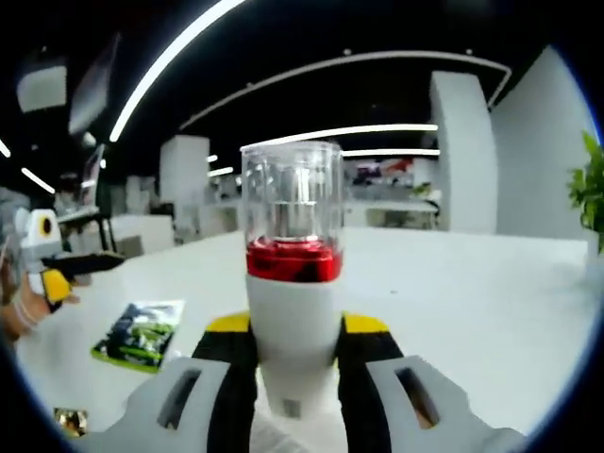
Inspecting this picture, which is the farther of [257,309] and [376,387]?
[257,309]

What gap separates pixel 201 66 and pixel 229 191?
3184 mm

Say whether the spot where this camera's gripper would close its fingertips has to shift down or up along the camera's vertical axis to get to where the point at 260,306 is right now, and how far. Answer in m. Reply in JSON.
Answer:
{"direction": "up", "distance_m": 0.024}

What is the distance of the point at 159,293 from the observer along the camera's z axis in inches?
11.90

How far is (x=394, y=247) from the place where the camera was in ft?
1.799

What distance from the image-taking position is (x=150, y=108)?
266.7 centimetres

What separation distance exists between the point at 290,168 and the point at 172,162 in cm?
495.6

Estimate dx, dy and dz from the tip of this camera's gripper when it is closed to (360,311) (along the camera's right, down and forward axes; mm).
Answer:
(77, 70, 135)

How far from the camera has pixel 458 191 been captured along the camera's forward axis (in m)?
1.854

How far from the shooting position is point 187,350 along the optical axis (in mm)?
176

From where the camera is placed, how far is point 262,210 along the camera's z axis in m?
0.069

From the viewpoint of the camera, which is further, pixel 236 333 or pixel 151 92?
pixel 151 92

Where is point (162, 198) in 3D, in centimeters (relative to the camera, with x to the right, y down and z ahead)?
(-318.0, -63.2, 386.9)

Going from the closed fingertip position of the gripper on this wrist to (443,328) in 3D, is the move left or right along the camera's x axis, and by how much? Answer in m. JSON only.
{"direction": "right", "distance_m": 0.176}

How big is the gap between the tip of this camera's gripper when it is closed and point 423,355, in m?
0.154

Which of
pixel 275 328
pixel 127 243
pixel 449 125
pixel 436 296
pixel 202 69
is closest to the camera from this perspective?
pixel 275 328

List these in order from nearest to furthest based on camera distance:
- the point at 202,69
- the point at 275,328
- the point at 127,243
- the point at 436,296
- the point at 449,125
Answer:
the point at 275,328
the point at 436,296
the point at 127,243
the point at 449,125
the point at 202,69

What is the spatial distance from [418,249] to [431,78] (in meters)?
2.931

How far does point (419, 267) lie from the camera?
0.388 metres

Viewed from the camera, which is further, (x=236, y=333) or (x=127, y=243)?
(x=127, y=243)

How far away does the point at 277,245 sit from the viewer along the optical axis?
0.227 feet

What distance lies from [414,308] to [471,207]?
2507 mm

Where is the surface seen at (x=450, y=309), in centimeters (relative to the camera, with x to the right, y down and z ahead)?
(22.9, 12.6, 22.0)

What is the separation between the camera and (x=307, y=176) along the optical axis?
66 millimetres

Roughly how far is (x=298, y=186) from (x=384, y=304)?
0.279 meters

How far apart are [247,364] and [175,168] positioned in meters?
4.854

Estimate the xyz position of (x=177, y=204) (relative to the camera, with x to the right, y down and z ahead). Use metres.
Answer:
(-2.681, -0.474, 3.842)
